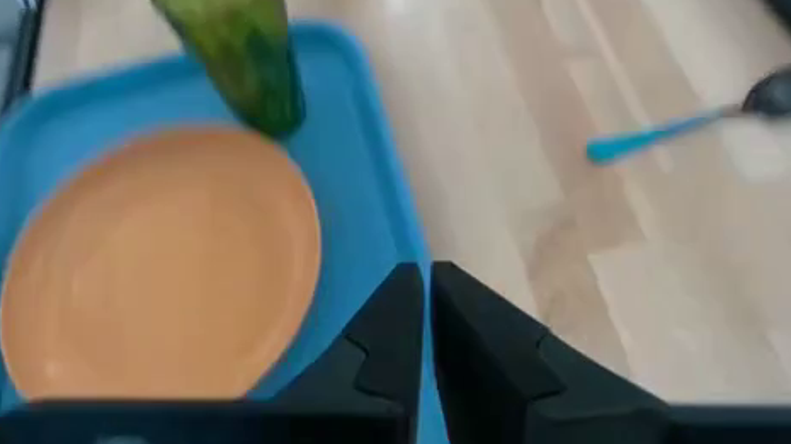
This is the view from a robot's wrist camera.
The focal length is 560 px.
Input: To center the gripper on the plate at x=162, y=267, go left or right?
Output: left
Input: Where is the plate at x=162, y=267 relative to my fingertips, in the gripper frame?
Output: 175 millimetres to the left, 144 millimetres down, 299 millimetres forward
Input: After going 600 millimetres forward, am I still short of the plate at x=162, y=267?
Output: no
